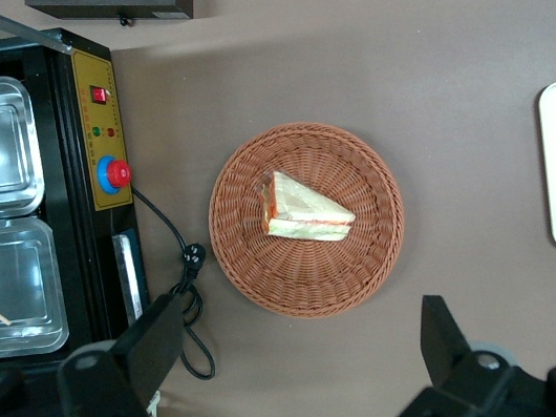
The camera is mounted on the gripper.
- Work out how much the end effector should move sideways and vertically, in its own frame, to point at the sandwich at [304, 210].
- 2.7 centimeters left; 6.7 centimeters down
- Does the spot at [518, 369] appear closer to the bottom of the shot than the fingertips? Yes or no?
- yes
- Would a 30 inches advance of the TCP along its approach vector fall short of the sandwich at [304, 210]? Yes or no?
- no
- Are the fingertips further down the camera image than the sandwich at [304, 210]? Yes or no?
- yes
